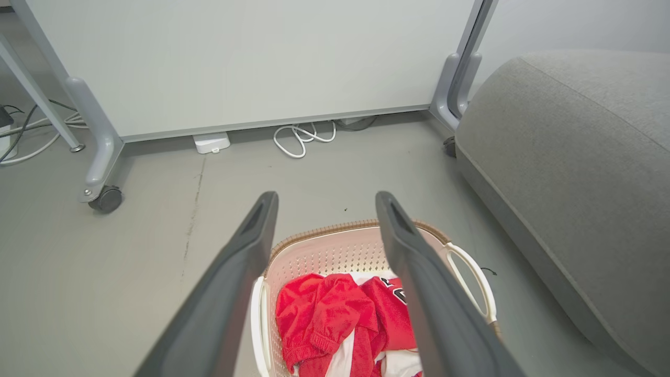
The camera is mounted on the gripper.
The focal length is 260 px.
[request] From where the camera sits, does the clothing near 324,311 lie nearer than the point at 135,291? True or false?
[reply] True.
